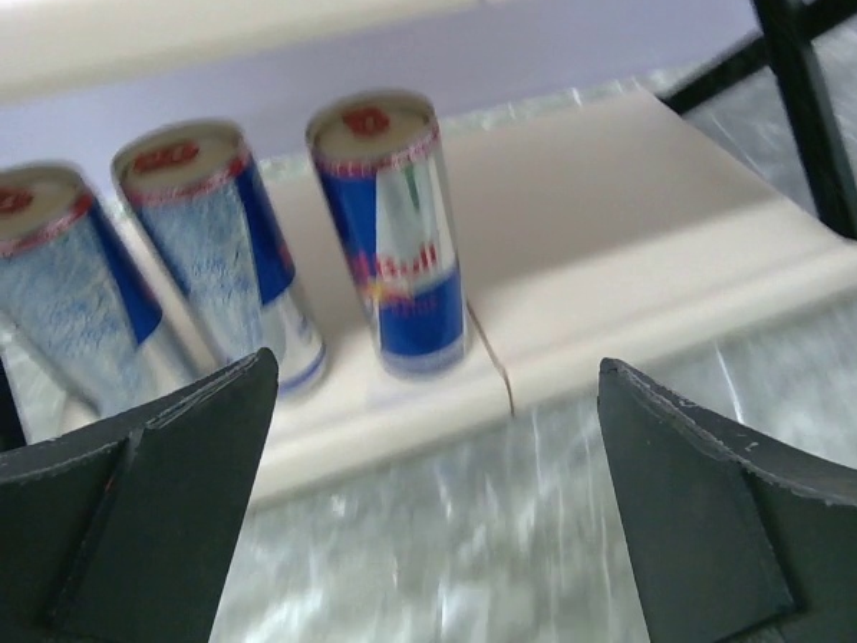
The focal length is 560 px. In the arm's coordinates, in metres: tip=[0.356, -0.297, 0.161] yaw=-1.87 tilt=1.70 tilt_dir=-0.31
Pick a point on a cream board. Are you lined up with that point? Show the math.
Cream board: at (617, 237)
Spot straight below the gripper: (463, 579)
Error right in the picture ≈ 0.101 m
Error up in the picture ≈ 0.194 m
Picture right, in the arm's axes = (cos(yaw), sin(yaw)) = (cos(-1.87), sin(-1.87)) = (-0.295, -0.956)
Picture up, in the arm's axes = (-sin(yaw), cos(yaw)) = (0.956, -0.295)
Move = error right · picture right + error up · picture up = 0.101 · (-0.295, -0.956) + 0.194 · (0.956, -0.295) = (0.156, -0.154) m
Goal = tip + move = (0.356, -0.297) + (0.156, -0.154) = (0.512, -0.451) m
Distance to move = √(0.156² + (-0.154)²) = 0.219 m
Lined up (within 0.02 m)? 0.219 ≥ 0.02, so no
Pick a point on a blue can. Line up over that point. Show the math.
Blue can: at (375, 141)
Spot straight below the gripper: (463, 579)
Error right in the picture ≈ -0.025 m
Error up in the picture ≈ 0.098 m
Picture right, in the arm's axes = (cos(yaw), sin(yaw)) = (cos(-1.87), sin(-1.87)) = (-0.295, -0.956)
Picture up, in the arm's axes = (-sin(yaw), cos(yaw)) = (0.956, -0.295)
Move = error right · picture right + error up · picture up = -0.025 · (-0.295, -0.956) + 0.098 · (0.956, -0.295) = (0.101, -0.005) m
Goal = tip + move = (0.356, -0.297) + (0.101, -0.005) = (0.457, -0.302) m
Distance to move = √(0.101² + (-0.005)²) = 0.101 m
Lined up before the move (within 0.02 m)? 0.101 ≥ 0.02, so no
